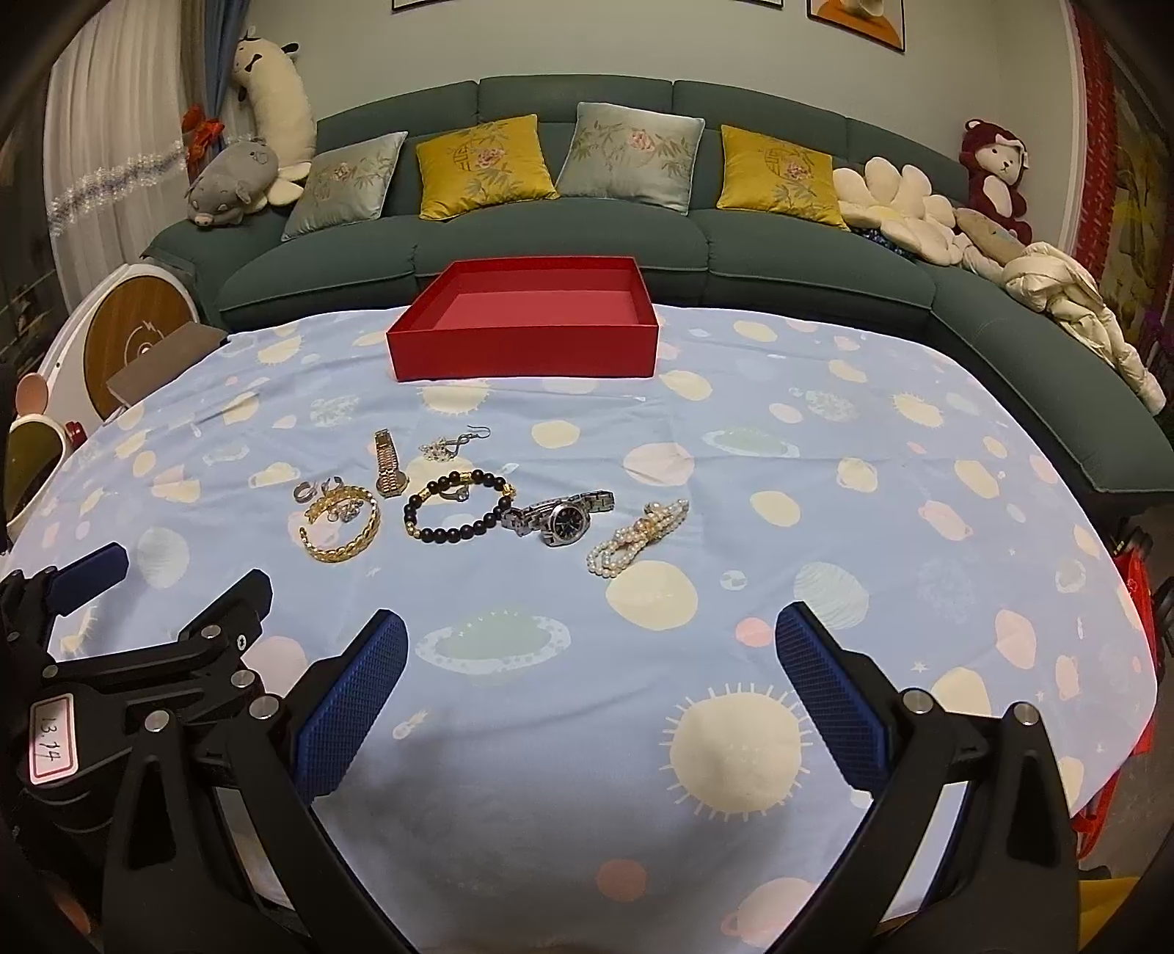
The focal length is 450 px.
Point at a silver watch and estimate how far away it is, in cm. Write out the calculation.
Pixel: (564, 518)
Endpoints: (555, 498), (564, 545)
Span in the image = sqrt((564 - 555)**2 + (545 - 498)**2) = 48 px
Actual span ~ 2.8 cm
Depth = focal length * actual span / span in the image = 450 * 2.8 / 48 = 26.2 cm
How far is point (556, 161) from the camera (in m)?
1.21
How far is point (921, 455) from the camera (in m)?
0.31
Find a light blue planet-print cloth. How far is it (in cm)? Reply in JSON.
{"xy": [593, 763], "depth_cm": 16.2}
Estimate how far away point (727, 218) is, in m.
1.03
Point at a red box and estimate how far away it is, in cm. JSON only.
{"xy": [507, 299], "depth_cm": 53.8}
